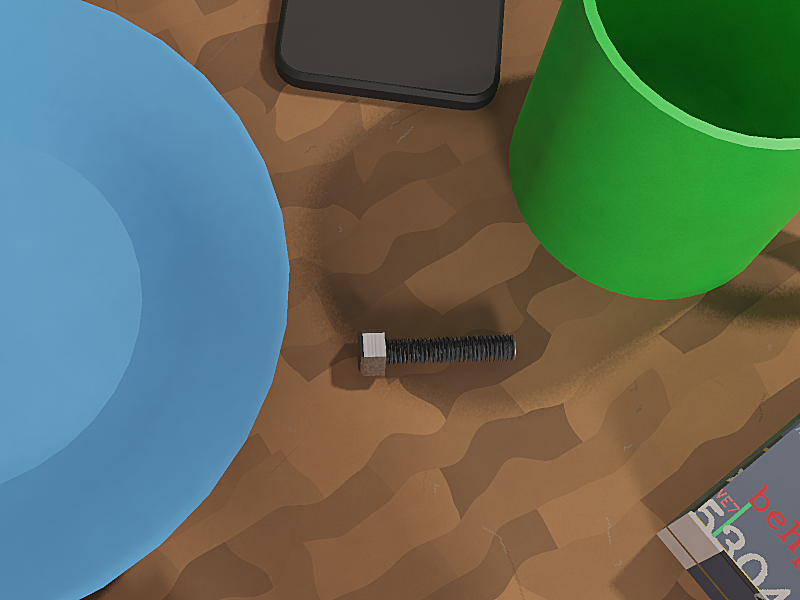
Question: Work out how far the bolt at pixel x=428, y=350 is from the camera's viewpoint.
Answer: 34cm

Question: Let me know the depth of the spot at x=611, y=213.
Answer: 33cm

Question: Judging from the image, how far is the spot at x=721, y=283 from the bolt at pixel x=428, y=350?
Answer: 10cm

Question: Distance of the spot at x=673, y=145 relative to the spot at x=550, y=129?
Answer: 5cm

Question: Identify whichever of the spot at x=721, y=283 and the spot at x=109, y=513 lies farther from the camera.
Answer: the spot at x=721, y=283

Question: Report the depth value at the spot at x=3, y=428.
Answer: 32cm

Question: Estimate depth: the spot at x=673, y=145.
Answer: 29cm

